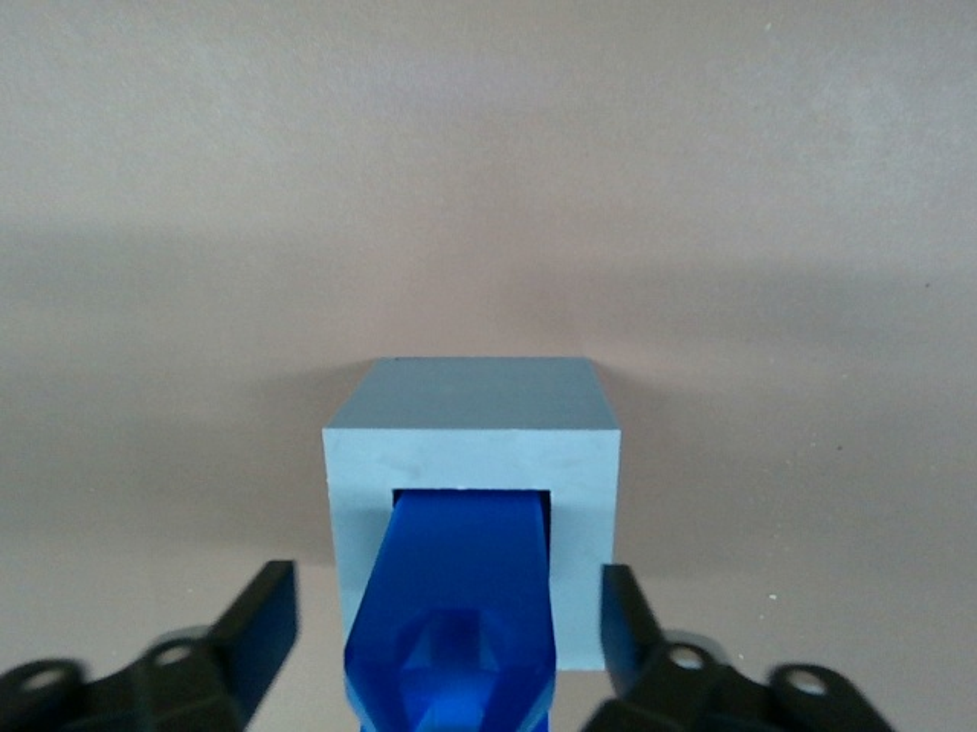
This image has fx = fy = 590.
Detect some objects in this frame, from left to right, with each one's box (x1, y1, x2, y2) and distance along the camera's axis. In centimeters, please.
- light blue box: [324, 358, 620, 669]; 18.2 cm
- blue plastic block: [345, 491, 556, 732]; 13.3 cm

